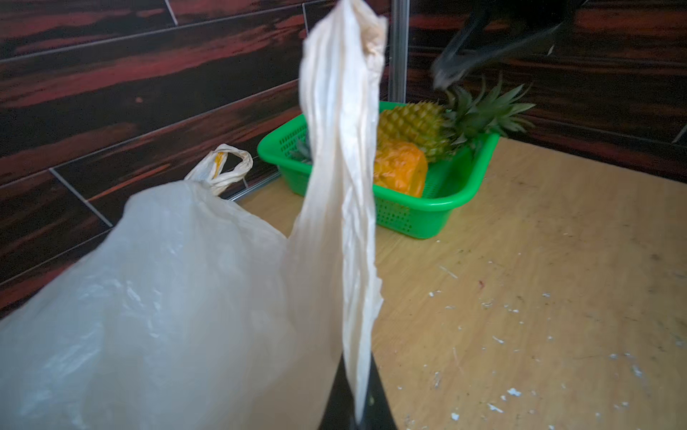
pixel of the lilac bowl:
Not in the image
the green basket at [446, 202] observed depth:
10.6 inches
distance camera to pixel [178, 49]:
14.0 inches
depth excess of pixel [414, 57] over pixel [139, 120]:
11.3 inches
